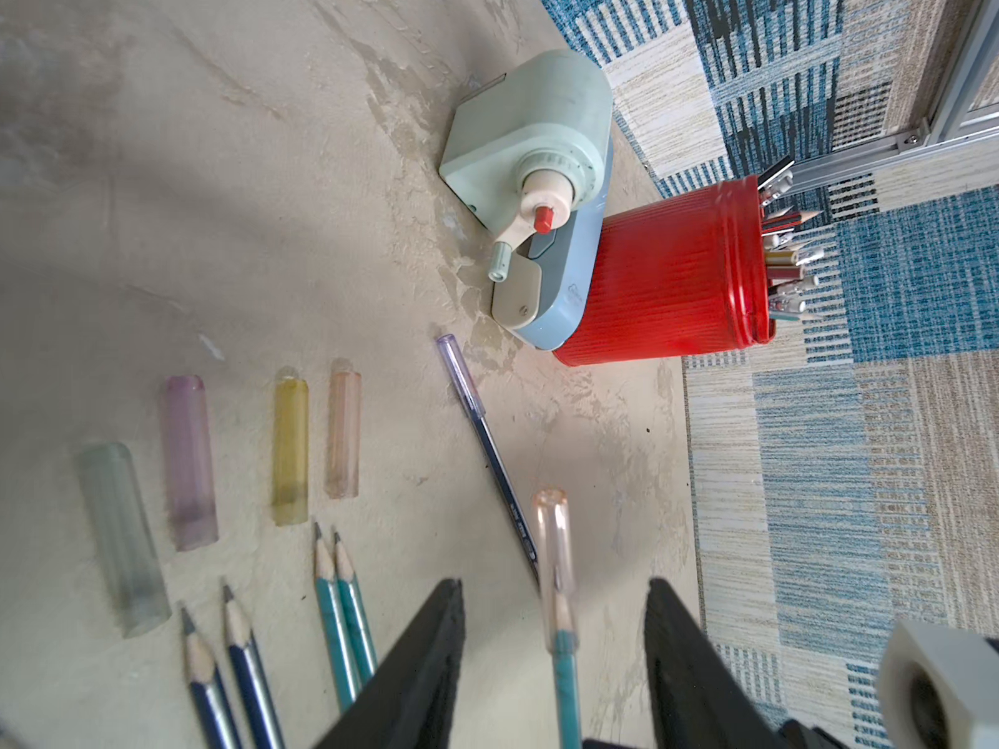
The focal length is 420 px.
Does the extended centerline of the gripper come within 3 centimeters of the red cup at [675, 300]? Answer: nope
